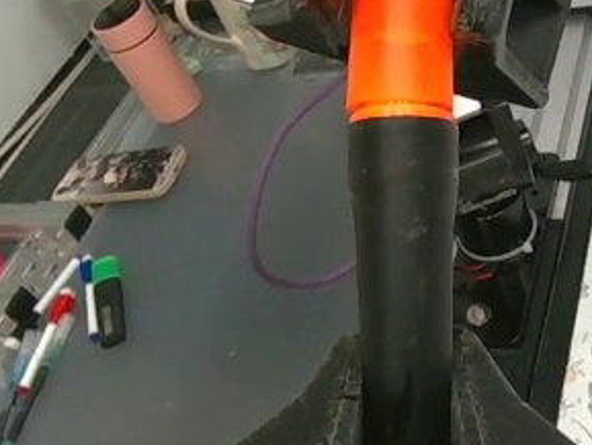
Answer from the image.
Looking at pixel (x=220, y=216) and pixel (x=396, y=308), the one further back is pixel (x=220, y=216).
Between pixel (x=25, y=78) and pixel (x=547, y=160), the more distant from the lens is pixel (x=25, y=78).
The depth of pixel (x=584, y=271) is 588 millimetres.
Relative to the camera, pixel (x=134, y=156) sits at a depth of 926 millimetres.
Looking through the camera, pixel (x=328, y=171) is about 797 millimetres away.
